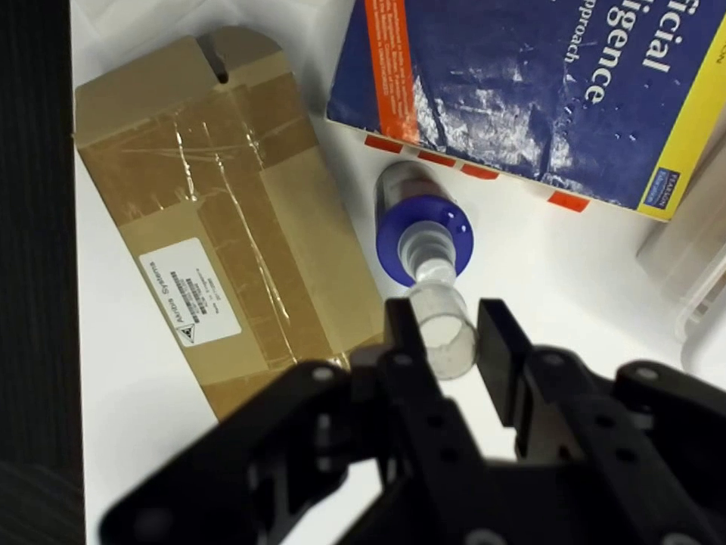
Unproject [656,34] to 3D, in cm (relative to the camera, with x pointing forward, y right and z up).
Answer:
(34.9, 18.0, 14.7)

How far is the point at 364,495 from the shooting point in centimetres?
50.0

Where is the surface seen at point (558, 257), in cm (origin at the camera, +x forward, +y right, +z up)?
(43.2, 15.0, 1.1)

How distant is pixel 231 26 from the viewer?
0.362 metres

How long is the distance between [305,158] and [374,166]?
7.3cm

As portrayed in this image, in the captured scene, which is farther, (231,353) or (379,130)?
(231,353)

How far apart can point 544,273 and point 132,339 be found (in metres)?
0.334

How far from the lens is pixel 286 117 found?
0.342 metres

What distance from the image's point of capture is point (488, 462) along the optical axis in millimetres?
99

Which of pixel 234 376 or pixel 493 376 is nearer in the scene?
pixel 493 376

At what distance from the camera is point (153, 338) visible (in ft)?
1.470

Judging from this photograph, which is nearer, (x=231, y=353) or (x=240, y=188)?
(x=240, y=188)

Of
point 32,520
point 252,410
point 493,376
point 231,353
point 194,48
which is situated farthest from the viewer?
point 32,520

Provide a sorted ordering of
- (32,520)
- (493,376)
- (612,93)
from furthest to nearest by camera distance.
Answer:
(32,520) → (612,93) → (493,376)

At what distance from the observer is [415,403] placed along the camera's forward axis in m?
0.104

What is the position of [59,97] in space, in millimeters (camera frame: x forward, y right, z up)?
(1090, -608, 350)

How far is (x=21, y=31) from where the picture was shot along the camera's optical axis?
105.2 centimetres

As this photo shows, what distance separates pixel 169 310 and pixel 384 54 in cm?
22.4

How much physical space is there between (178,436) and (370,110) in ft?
1.054

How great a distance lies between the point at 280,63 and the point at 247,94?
28 mm

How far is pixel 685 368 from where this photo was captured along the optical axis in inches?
12.78

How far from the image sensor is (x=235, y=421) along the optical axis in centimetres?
10.3

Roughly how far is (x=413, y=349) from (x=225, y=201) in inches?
9.79
